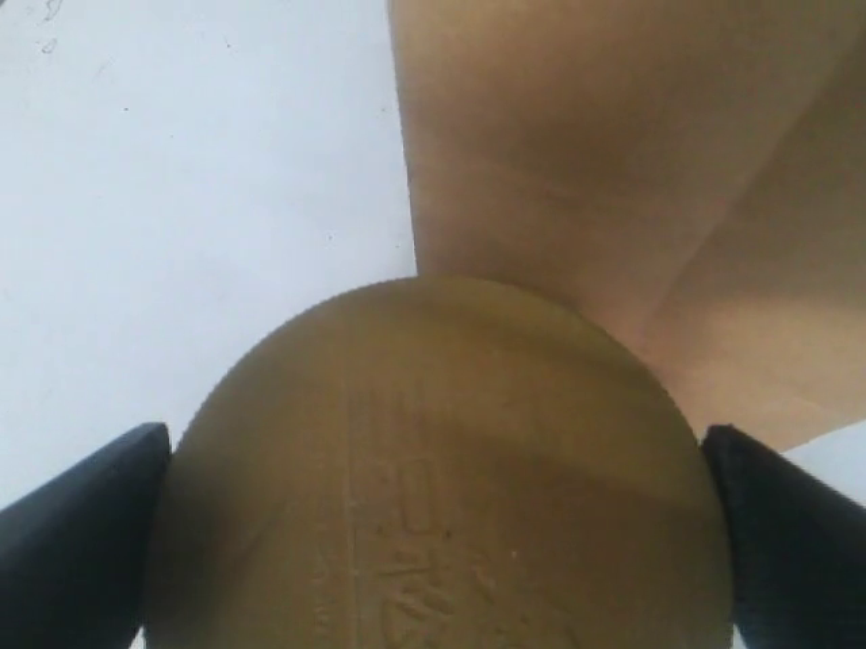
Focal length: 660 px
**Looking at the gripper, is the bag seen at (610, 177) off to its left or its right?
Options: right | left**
right

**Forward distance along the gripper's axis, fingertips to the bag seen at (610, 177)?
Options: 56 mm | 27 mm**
27 mm

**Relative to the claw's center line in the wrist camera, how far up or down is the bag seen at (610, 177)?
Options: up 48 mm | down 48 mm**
up 48 mm

